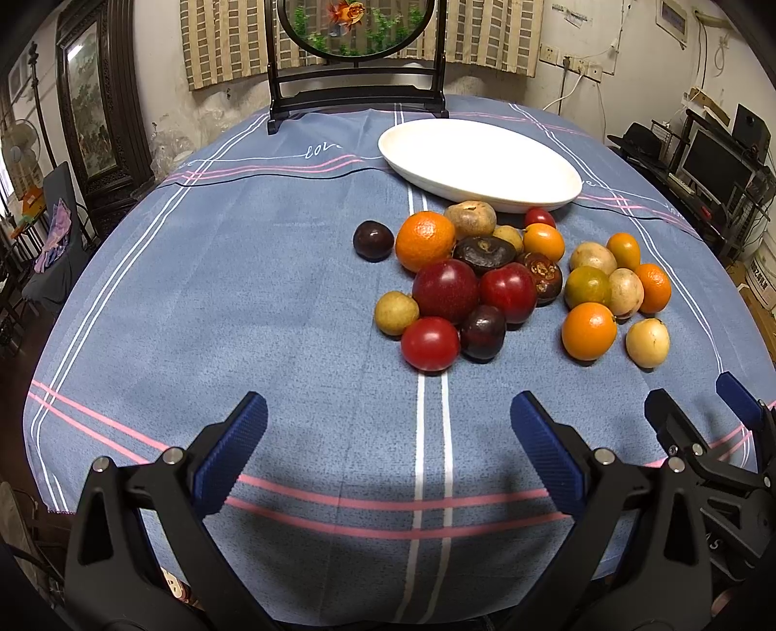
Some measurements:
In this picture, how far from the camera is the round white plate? 34.7 cm
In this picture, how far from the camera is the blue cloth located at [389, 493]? 11.8 cm
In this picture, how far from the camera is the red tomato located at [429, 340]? 15.6 cm
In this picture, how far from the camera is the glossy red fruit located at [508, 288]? 17.0 cm
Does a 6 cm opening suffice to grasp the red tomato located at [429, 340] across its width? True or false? true
